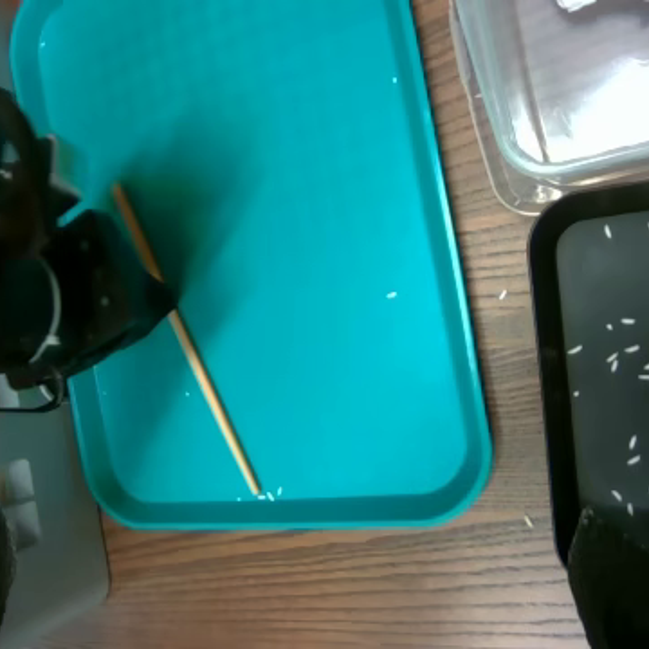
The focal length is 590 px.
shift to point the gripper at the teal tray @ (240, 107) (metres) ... left: 0.03, up: 0.04
